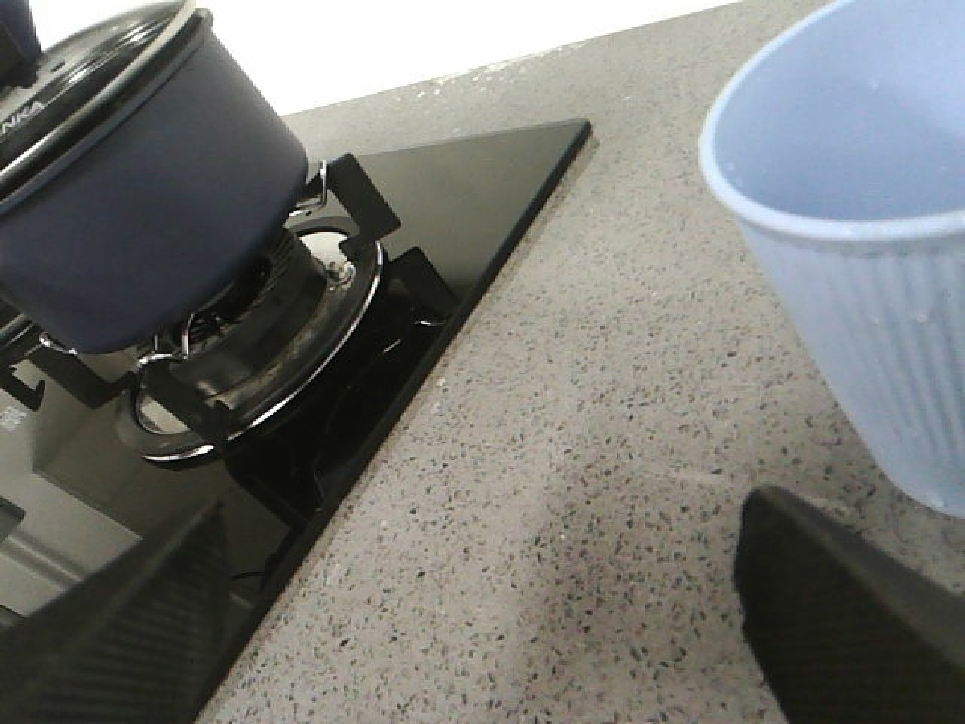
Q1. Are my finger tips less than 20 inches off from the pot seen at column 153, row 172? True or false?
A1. True.

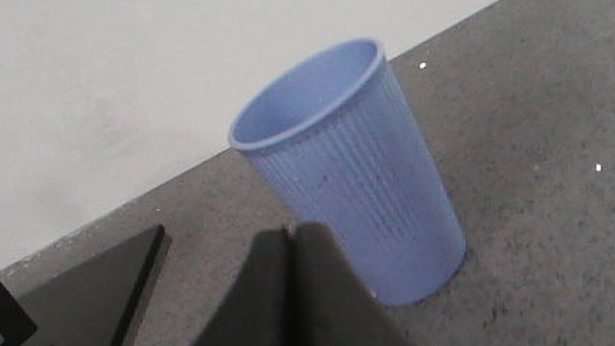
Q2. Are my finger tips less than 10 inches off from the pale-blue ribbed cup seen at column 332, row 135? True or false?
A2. True.

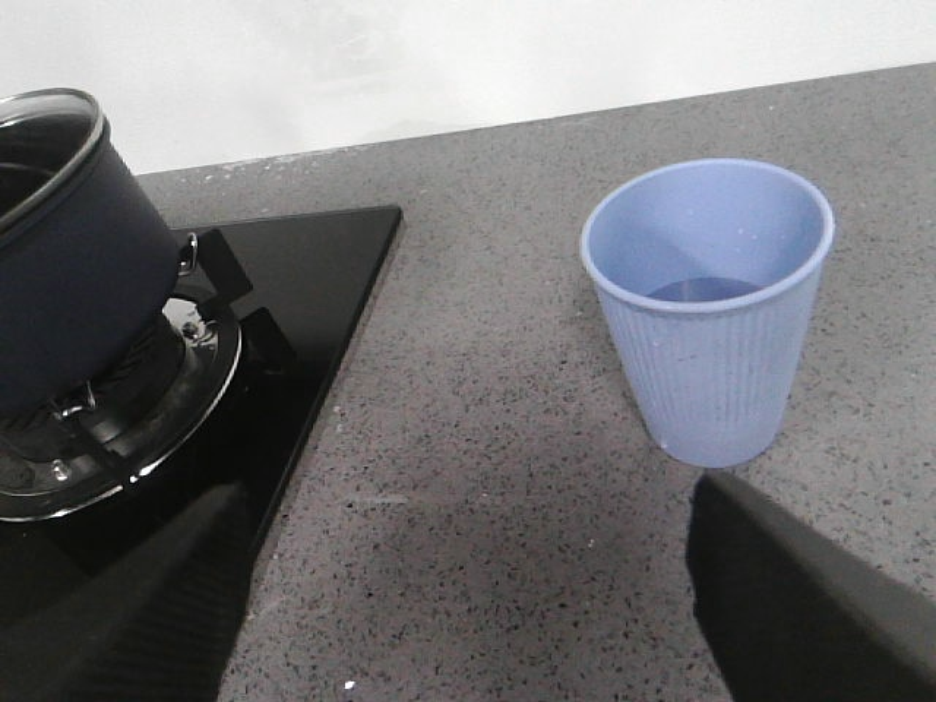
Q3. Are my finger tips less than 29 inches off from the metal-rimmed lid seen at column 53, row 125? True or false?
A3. True.

